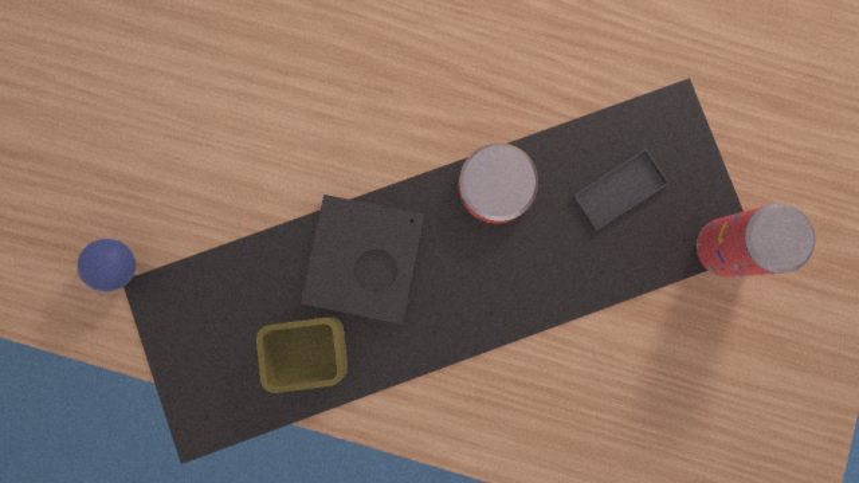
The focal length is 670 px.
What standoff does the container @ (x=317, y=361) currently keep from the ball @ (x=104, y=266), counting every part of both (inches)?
6.0

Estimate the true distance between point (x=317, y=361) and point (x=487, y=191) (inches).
10.3

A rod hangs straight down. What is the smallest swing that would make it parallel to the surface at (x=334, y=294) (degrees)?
90

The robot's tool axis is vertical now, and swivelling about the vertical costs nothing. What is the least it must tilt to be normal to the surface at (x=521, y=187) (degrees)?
0

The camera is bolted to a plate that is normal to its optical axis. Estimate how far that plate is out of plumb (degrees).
85

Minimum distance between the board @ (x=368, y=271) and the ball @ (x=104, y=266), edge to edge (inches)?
7.1

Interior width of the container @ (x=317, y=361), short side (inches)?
2.3

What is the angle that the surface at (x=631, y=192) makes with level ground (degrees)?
0

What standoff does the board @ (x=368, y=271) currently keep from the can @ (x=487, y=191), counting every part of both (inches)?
1.7

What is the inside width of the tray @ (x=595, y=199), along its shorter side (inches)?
1.7

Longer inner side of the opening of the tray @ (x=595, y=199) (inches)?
3.7

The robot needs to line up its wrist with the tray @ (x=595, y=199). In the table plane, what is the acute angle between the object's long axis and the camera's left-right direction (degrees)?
33

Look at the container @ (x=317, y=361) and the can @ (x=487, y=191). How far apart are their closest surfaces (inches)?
7.4

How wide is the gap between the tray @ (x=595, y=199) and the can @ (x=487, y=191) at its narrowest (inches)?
1.7

